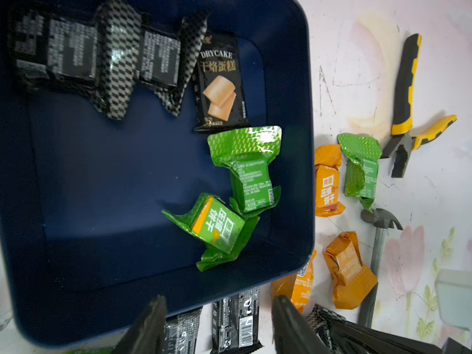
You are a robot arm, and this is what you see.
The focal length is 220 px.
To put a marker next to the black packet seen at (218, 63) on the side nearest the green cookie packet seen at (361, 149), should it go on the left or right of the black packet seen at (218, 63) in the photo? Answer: Right.
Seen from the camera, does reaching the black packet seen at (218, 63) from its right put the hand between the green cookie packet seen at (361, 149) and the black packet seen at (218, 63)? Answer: Yes.
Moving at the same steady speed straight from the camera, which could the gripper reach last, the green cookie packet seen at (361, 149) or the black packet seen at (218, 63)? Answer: The green cookie packet.
